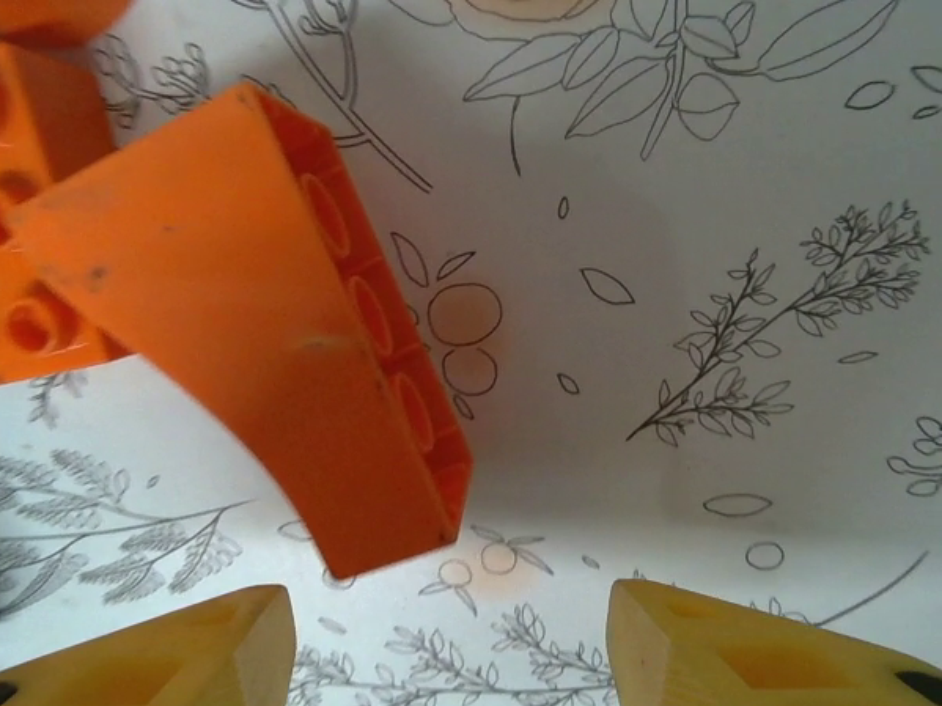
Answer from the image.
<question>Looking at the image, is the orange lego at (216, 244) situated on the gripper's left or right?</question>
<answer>Left.</answer>
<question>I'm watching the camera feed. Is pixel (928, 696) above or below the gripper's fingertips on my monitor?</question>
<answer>Below.</answer>
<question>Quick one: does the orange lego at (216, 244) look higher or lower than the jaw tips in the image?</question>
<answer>Higher.</answer>
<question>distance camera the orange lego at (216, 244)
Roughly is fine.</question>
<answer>76 mm.</answer>
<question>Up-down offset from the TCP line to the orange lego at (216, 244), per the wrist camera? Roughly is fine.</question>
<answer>54 mm up.</answer>
